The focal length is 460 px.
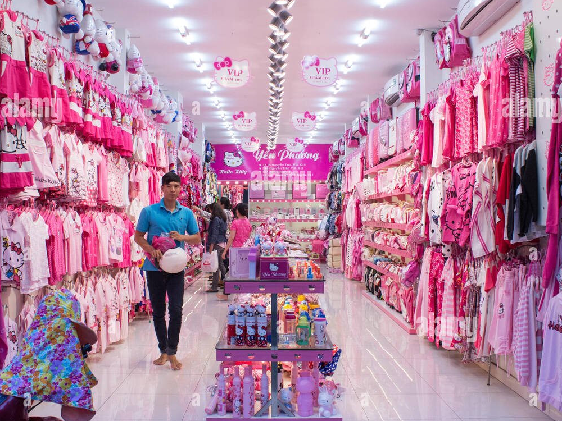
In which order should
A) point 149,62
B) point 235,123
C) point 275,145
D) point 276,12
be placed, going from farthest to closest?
point 275,145, point 235,123, point 149,62, point 276,12

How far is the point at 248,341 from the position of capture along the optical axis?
9.76 feet

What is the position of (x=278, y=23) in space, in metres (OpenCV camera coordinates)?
(-0.03, -2.11, 5.23)

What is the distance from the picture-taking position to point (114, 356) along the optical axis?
463 cm

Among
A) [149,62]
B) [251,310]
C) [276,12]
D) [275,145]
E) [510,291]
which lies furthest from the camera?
[275,145]

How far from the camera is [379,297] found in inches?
308

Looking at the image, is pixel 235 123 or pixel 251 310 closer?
pixel 251 310

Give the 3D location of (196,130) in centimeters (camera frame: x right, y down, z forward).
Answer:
(-216, -206, 1194)

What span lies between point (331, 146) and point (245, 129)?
18.5 feet

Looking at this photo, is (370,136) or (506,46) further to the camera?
(370,136)

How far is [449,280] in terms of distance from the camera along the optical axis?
466 cm

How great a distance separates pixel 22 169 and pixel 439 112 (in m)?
4.03

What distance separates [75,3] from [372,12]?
127 inches

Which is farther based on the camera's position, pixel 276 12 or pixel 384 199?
pixel 384 199

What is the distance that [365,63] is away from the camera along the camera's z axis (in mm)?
7302

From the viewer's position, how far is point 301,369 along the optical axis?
3.05 metres

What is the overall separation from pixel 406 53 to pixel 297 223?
29.3 feet

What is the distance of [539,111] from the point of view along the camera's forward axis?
347cm

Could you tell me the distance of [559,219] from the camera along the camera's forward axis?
2.98 meters

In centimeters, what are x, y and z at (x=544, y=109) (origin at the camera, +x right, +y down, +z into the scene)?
(192, -74, 337)

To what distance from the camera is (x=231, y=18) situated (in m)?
5.69

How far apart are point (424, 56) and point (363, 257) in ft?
14.9

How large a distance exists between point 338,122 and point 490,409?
9.50 m
